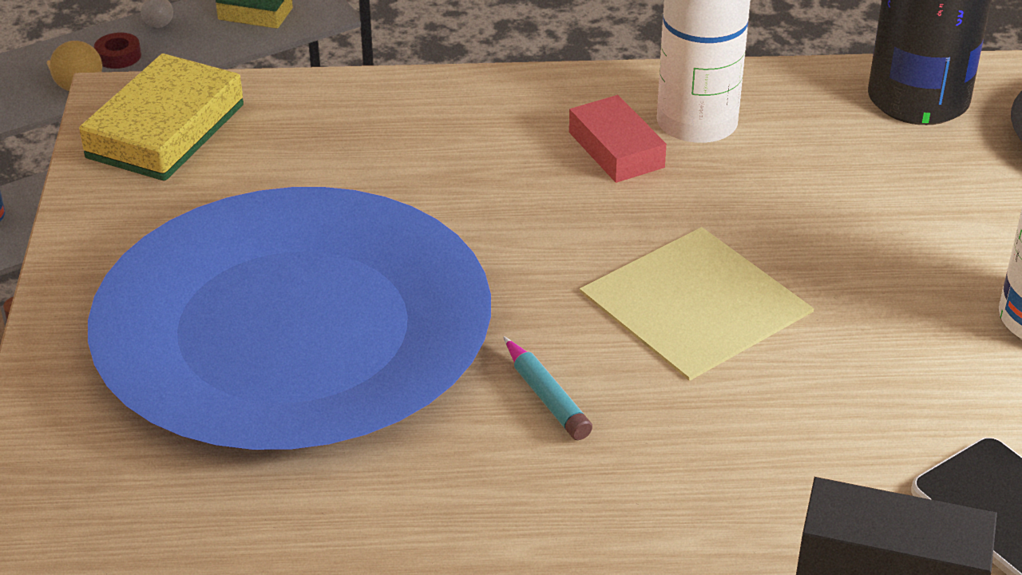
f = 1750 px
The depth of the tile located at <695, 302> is 114 centimeters.
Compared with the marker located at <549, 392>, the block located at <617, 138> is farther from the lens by 19 centimeters.
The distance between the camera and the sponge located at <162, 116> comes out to 125 centimeters.
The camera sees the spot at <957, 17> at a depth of 123 centimeters.
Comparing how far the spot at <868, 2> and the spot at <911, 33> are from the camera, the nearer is the spot at <911, 33>.
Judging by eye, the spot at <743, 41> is 124 centimeters from the camera.
